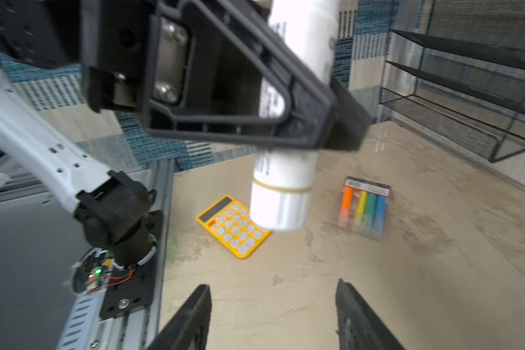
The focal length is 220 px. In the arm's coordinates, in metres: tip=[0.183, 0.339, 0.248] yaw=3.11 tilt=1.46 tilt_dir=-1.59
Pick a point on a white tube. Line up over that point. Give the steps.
White tube: pixel (283, 189)
Spot straight below the gripper: below the image
Offset right in the image: about 0.008 m
Offset up in the image: about 0.014 m
Image right, in the arm's axes = (cos(yaw), sin(yaw)) = (cos(3.11), sin(3.11)) = (-1.000, 0.032)
Image up, in the arm's axes = (-sin(yaw), cos(yaw)) = (-0.032, -1.000)
Move = offset right * image right + offset up * image up = 0.008 * (-1.000, 0.032) + 0.014 * (-0.032, -1.000) = (-0.008, -0.014) m
Target = tip + move = (0.183, 0.339) + (-0.008, -0.014) = (0.175, 0.325) m
Distance to move = sqrt((-0.008)^2 + (-0.014)^2) = 0.016 m
Already lined up (within 0.02 m)? 0.016 < 0.02, so yes
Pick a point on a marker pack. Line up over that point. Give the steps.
Marker pack: pixel (365, 207)
Spot straight below the gripper: below the image
Offset right in the image: about 0.165 m
Offset up in the image: about 0.274 m
Image right, in the arm's axes = (cos(yaw), sin(yaw)) = (cos(3.11), sin(3.11)) = (-1.000, 0.032)
Image up, in the arm's axes = (-sin(yaw), cos(yaw)) = (-0.032, -1.000)
Move = offset right * image right + offset up * image up = 0.165 * (-1.000, 0.032) + 0.274 * (-0.032, -1.000) = (-0.174, -0.269) m
Target = tip + move = (0.183, 0.339) + (-0.174, -0.269) = (0.009, 0.070) m
Distance to move = sqrt((-0.174)^2 + (-0.269)^2) = 0.320 m
Already lined up (within 0.02 m)? 0.320 >= 0.02, so no
